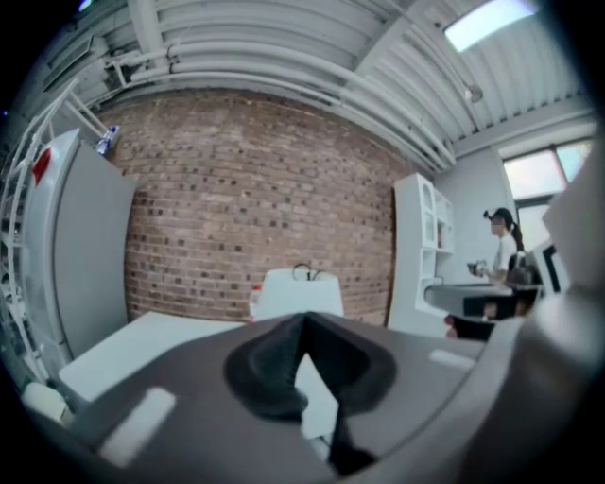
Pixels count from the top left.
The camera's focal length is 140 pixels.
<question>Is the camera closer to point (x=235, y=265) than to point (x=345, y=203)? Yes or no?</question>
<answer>Yes.</answer>
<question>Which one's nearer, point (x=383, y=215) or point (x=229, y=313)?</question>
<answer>point (x=229, y=313)</answer>
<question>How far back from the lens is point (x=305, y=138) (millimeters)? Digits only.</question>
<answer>974</answer>
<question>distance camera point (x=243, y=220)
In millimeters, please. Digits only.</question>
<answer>818</answer>
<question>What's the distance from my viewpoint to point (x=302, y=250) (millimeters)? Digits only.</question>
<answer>931</answer>
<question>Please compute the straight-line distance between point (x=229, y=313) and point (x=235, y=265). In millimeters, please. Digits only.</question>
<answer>307</answer>
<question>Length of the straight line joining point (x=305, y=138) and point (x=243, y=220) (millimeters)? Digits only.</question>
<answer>803</answer>
